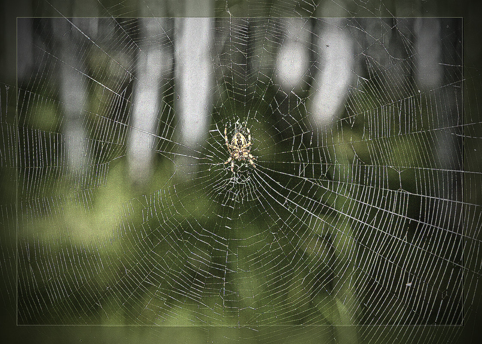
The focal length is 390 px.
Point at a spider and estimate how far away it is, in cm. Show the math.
Location: (239, 147)
Opposite edges: (226, 125), (242, 160)
Size in the image = sqrt((242 - 226)^2 + (160 - 125)^2) = 38 px
True size: about 1.9 cm
Depth = focal length * true size / size in the image = 390 * 1.9 / 38 = 19.5 cm
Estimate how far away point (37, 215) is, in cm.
19.6
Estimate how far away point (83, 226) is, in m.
0.196
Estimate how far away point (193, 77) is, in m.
0.193
